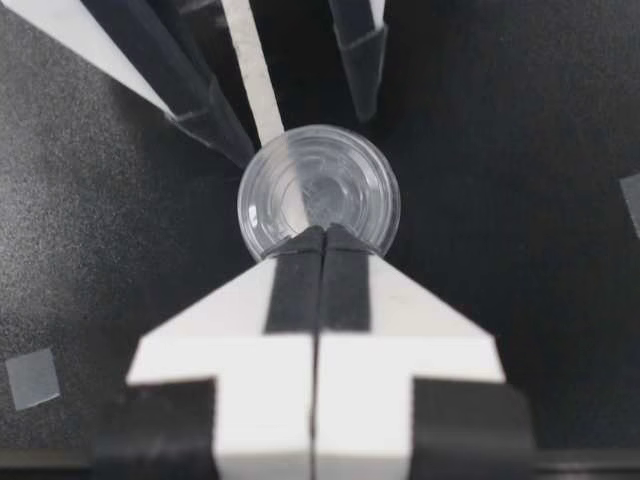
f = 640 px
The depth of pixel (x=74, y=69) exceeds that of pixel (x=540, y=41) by 3.0 cm.
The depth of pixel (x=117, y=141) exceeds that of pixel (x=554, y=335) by 3.2 cm.
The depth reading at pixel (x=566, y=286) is 19.3 cm.
